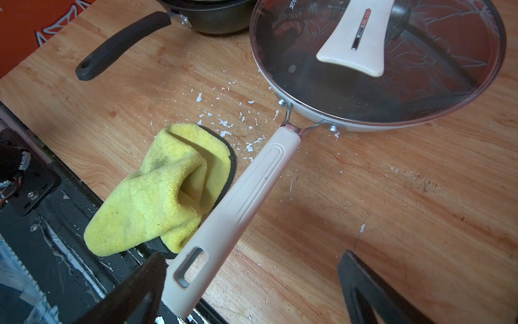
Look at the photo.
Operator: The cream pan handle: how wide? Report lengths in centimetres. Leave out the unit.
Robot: 3.1
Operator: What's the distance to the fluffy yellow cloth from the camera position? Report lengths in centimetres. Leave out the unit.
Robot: 21.7
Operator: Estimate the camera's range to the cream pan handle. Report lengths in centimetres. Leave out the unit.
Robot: 15.5
